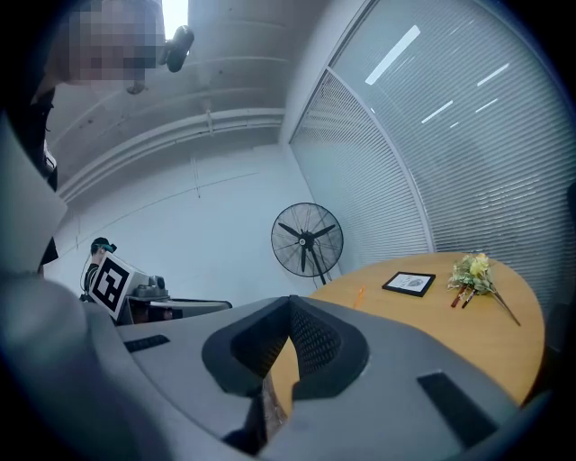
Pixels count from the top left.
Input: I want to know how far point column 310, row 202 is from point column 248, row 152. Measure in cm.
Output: 119.2 centimetres.
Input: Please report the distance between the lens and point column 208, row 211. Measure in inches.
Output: 61.1 inches.
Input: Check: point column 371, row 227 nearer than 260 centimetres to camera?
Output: Yep.
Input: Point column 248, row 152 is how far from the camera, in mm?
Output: 1840 millimetres.
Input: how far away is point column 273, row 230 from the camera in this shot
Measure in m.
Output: 1.498 metres.
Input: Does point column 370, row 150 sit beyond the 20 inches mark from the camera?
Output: Yep.
